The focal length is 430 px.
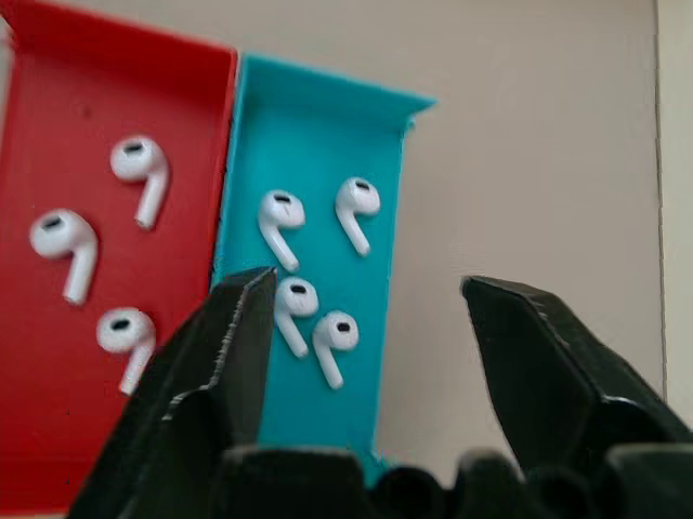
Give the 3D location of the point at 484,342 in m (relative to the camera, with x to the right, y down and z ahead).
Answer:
(0.031, 0.018, 0.093)

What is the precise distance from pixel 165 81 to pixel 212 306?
0.118 meters

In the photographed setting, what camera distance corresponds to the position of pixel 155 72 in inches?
6.04

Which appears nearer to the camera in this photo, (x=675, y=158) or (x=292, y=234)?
(x=292, y=234)

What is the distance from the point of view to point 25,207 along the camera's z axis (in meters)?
0.142

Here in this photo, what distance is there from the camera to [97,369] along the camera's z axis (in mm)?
146

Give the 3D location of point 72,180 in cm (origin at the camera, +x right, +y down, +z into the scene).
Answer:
(-9.3, -2.7, 14.7)

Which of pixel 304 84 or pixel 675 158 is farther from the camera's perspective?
pixel 675 158

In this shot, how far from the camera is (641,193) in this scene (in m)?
0.228

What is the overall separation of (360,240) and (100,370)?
10.5 centimetres

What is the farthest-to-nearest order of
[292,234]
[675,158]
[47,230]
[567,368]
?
[675,158] → [292,234] → [47,230] → [567,368]

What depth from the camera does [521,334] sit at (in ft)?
0.251

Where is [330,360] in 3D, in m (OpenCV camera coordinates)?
(-0.004, 0.040, 0.167)

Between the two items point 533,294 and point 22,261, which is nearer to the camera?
point 533,294

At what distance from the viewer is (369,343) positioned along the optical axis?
6.86 inches

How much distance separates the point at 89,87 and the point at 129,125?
0.061 ft

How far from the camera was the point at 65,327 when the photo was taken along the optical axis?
143mm

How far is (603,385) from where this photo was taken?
2.40 inches

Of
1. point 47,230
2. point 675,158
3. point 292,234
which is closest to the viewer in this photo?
point 47,230

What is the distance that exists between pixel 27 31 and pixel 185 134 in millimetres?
57

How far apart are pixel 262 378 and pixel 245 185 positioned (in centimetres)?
9.8

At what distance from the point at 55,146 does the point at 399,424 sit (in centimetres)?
16.6

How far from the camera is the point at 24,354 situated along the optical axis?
139 mm
